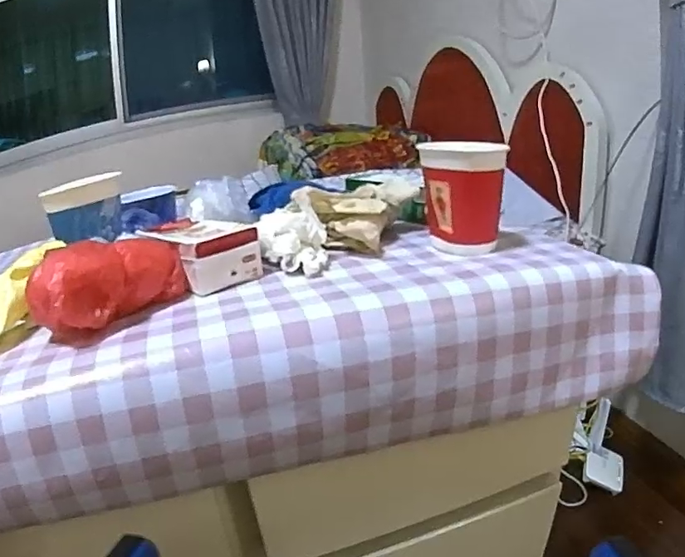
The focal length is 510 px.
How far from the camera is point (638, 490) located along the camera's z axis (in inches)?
41.33

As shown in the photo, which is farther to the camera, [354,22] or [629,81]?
[354,22]

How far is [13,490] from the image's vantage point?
0.215m

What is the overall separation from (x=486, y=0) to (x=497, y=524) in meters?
1.681

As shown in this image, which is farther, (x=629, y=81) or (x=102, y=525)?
(x=629, y=81)

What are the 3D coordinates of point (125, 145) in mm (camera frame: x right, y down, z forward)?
(-1039, -691, 2264)

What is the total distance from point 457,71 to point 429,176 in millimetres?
1557

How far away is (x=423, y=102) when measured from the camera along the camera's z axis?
1973 mm

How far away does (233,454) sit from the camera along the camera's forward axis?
26.0cm

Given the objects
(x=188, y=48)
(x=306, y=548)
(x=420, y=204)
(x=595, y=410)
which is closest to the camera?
(x=306, y=548)

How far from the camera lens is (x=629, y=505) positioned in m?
1.010

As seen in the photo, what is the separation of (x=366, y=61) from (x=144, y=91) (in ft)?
3.633

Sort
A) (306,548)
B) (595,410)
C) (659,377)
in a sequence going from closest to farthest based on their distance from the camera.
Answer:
(306,548) → (659,377) → (595,410)

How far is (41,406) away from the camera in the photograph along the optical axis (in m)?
0.224

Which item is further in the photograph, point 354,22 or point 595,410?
point 354,22

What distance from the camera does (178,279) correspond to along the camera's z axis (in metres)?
0.324

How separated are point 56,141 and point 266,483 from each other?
242.9 cm

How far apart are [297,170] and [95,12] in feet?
4.706

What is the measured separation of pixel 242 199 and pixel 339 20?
91.53 inches

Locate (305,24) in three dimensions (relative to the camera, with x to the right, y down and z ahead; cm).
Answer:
(-19.5, -128.9, 232.1)

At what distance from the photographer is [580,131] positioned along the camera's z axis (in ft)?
3.997

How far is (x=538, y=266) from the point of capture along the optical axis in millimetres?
334

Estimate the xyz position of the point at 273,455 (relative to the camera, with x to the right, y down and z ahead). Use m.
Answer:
(-0.040, 0.098, 0.270)
